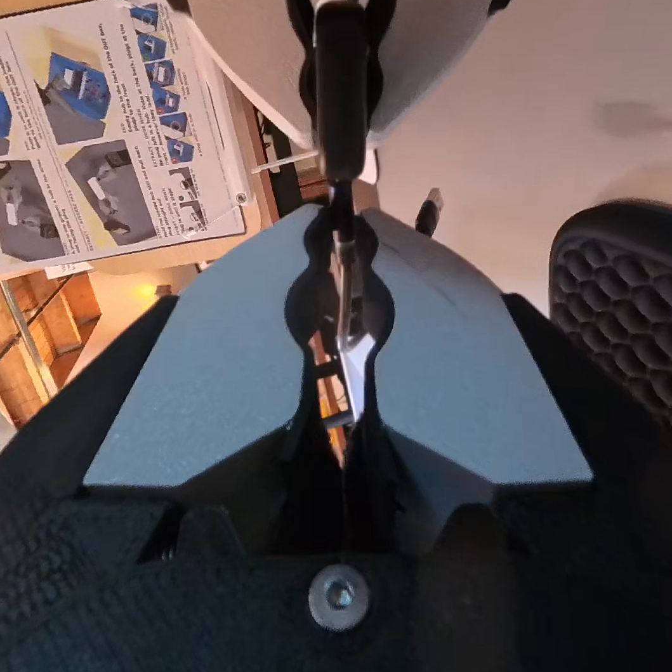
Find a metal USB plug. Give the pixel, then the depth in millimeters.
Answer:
(345, 270), 124 millimeters

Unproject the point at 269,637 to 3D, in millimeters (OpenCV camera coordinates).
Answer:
(-6, 26, 53)

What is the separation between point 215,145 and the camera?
1.840 ft

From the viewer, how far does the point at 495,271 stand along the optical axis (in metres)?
0.370

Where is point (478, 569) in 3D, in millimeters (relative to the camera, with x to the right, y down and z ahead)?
(14, 22, 56)

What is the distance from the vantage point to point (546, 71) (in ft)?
0.791

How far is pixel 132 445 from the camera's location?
7.2 cm

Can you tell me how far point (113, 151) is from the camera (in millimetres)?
567

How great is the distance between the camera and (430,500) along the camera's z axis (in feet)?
0.243

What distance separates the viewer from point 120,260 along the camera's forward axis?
640mm

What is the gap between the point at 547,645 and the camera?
0.052 m
